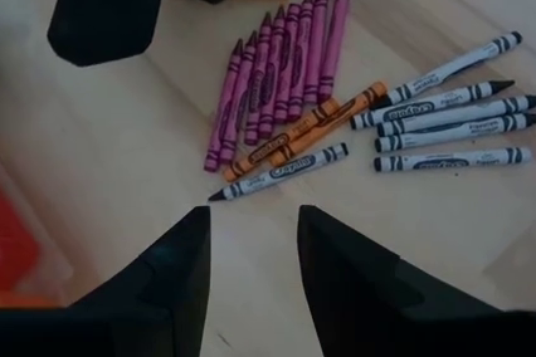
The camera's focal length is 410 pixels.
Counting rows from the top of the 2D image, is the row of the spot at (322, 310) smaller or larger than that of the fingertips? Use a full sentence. The row number is larger for the spot at (322, 310).
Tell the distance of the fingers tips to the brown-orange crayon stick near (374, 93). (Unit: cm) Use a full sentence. The brown-orange crayon stick near (374, 93) sits 17 centimetres from the gripper's fingertips.
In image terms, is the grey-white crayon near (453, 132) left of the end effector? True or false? false
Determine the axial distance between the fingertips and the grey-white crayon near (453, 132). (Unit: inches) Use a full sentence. Looking down the gripper's axis, the fingertips are behind the grey-white crayon near (453, 132) by 5 inches.
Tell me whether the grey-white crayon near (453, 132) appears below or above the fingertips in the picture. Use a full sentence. In the picture, the grey-white crayon near (453, 132) is above the fingertips.
